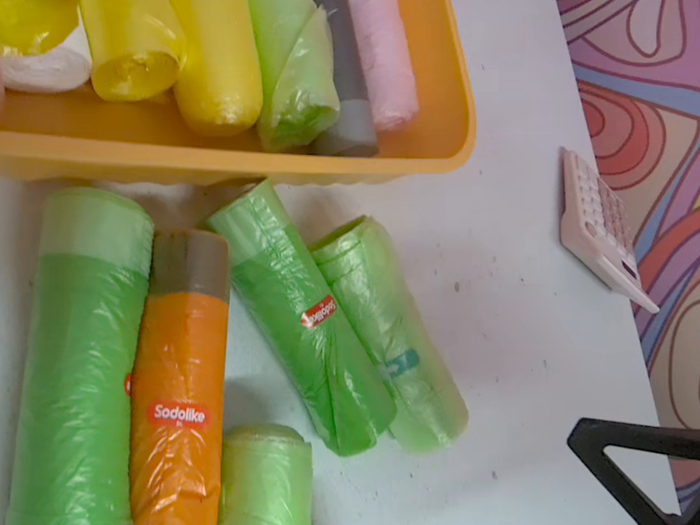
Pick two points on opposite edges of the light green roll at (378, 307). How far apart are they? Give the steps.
Real span ~ 13.5 cm
Opposite edges: (342, 227), (442, 447)
Span in the image = sqrt((442 - 342)**2 + (447 - 227)**2) = 242 px
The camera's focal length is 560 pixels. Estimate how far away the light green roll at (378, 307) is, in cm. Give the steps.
Distance from the camera = focal length * real span / span in the image = 560 * 13.5 / 242 = 31.2 cm
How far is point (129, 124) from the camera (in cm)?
29.5
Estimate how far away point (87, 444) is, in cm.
21.6
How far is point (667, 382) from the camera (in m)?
0.66
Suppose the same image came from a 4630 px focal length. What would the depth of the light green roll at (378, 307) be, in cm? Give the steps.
Distance from the camera = focal length * real span / span in the image = 4630 * 13.5 / 242 = 258.3 cm
